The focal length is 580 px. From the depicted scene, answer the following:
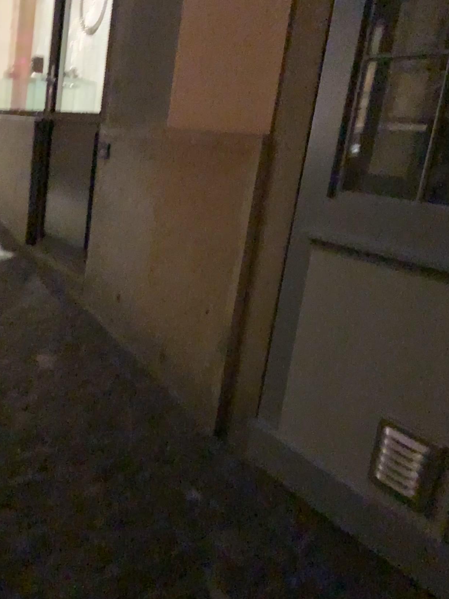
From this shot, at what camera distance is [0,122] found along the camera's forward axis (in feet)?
13.6

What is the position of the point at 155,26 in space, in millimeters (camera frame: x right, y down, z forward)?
(-299, -1191, 2565)

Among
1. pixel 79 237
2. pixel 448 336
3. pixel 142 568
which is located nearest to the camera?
pixel 448 336

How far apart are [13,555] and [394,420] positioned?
106 centimetres

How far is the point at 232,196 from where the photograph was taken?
2074 millimetres

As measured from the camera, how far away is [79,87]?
3544mm

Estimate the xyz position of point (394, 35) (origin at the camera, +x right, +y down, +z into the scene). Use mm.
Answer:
(487, -758, 1671)

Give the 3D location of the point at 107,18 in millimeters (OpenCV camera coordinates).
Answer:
(-611, -1457, 3052)

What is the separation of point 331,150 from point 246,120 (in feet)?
1.33

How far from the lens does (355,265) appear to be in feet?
5.46

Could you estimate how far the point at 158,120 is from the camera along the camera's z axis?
2529 mm

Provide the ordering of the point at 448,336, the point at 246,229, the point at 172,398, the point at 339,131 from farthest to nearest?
the point at 172,398
the point at 246,229
the point at 339,131
the point at 448,336

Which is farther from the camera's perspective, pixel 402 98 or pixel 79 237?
pixel 79 237

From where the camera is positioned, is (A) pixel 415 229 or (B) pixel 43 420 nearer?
(A) pixel 415 229

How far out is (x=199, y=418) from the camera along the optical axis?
7.33 ft

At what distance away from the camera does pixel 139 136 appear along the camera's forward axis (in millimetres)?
2649

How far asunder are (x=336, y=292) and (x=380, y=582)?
0.82 metres

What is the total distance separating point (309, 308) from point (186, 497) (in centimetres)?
72

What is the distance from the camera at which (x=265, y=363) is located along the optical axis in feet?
6.50

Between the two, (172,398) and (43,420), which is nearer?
(43,420)

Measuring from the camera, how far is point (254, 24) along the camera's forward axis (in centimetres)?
201

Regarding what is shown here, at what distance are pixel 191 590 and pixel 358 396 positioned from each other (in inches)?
27.1

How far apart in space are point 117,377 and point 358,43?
62.1 inches
